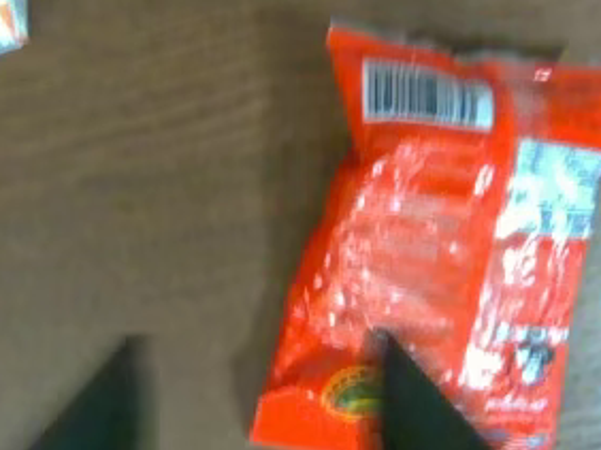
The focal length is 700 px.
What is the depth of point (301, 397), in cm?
25.0
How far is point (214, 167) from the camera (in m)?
0.27
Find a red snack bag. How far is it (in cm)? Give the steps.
Pixel: (444, 252)
Edges: (316, 232), (578, 283)
Size in pixels = sqrt((578 - 316)**2 + (283 - 232)**2) = 267 px
True size ~ 9.0 cm
Depth = focal length * true size / size in pixels = 700 * 9.0 / 267 = 23.6 cm
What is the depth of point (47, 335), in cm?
26.3
